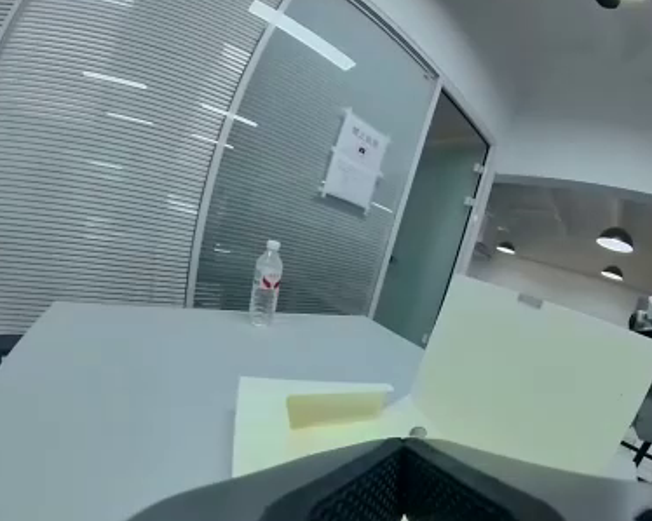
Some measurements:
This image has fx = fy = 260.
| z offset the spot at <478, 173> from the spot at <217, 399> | 1.75 meters |
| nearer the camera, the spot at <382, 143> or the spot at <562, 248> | the spot at <382, 143> |
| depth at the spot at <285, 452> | 0.22 meters |
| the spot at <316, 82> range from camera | 1.24 meters |
